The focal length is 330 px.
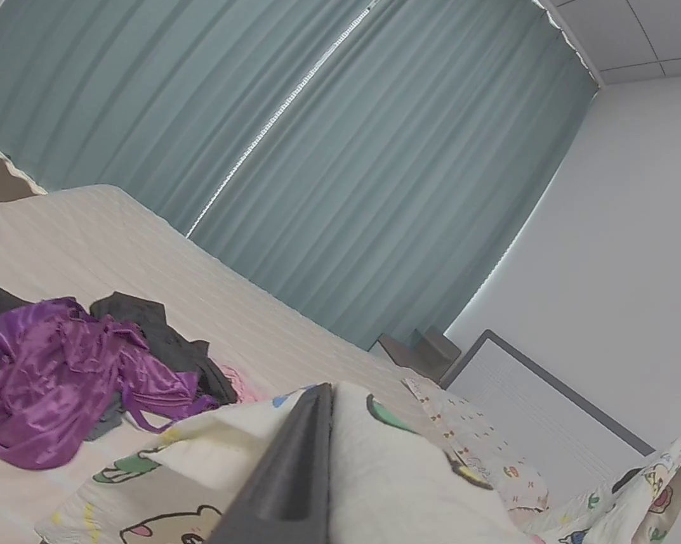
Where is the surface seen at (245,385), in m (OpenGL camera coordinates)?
(-0.193, -0.237, -0.653)

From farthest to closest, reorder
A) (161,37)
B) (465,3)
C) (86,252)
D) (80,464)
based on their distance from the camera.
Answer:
(465,3), (161,37), (86,252), (80,464)

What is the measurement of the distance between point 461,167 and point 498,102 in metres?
0.491

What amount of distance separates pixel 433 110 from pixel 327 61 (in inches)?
25.07

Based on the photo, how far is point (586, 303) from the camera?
4.592ft

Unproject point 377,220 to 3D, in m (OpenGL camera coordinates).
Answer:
(0.201, 0.275, -1.765)

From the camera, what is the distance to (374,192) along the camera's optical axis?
170.6 centimetres

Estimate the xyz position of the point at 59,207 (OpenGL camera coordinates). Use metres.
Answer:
(-0.764, 0.149, -0.707)

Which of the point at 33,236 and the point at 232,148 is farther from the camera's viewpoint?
the point at 232,148

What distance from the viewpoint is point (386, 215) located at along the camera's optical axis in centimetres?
177.0

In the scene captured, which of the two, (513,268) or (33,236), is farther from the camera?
(513,268)

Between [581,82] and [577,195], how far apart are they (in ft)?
3.141

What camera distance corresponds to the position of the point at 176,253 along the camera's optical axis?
1071mm

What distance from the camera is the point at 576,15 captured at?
1.471 meters

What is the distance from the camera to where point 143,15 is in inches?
44.54

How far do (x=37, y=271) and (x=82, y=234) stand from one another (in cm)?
25.1

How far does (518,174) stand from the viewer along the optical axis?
1897 mm

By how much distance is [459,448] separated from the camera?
1132 millimetres

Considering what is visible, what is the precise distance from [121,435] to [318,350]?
871 millimetres

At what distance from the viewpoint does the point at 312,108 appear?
148.6cm

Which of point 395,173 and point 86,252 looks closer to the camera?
point 86,252

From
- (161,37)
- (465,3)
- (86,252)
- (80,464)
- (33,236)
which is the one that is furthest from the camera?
(465,3)

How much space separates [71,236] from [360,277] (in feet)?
4.667
